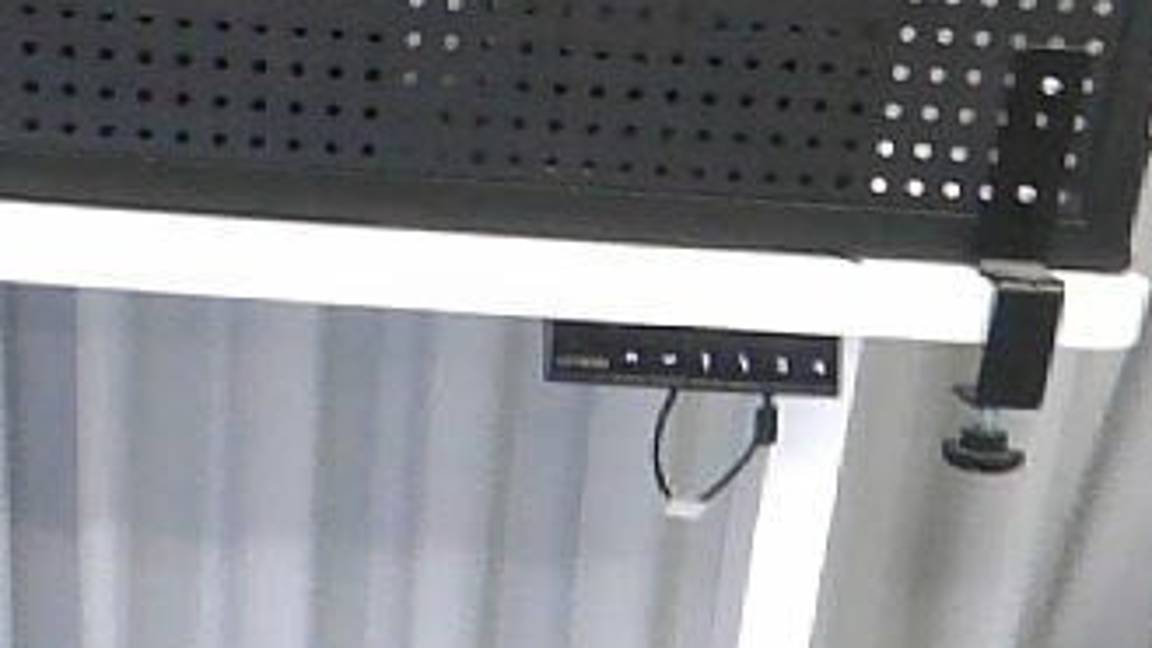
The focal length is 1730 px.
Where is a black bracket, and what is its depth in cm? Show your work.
Position in the image: (1017, 229)
Opposite edges: (988, 470), (1054, 51)
Apparent size = √((1054 − 988)² + (470 − 51)²) = 424 px
Actual size ≈ 18.4 cm
Distance = focal length × actual size ÷ apparent size = 1730 × 18.4 ÷ 424 = 75.1 cm
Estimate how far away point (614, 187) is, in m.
0.764
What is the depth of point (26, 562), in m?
1.607
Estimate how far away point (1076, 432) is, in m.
1.637
